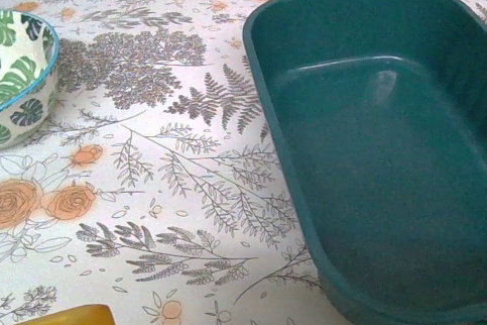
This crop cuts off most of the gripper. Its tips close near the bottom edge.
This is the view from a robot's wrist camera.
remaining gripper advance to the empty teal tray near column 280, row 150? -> 11.3 cm.
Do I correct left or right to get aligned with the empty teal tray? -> Left.
